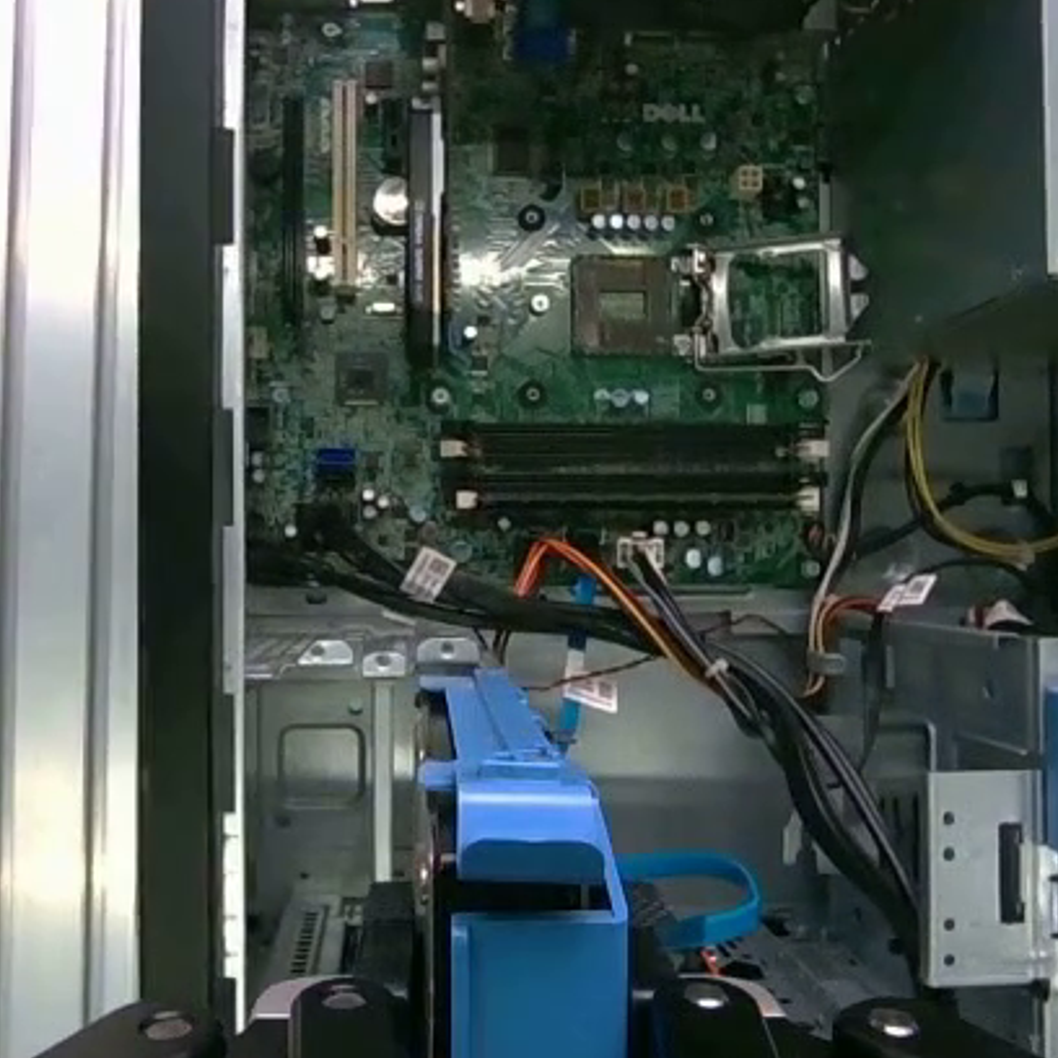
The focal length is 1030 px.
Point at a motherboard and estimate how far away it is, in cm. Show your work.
Position in the image: (540, 260)
Endpoints: (521, 554), (552, 31)
Span in the image = √((552 − 521)² + (554 − 31)²) = 524 px
Actual span ≈ 22.0 cm
Distance = focal length × actual span ÷ span in the image = 1030 × 22.0 ÷ 524 = 43.2 cm
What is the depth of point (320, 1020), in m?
0.11
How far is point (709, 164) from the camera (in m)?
0.44
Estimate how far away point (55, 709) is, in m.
0.44
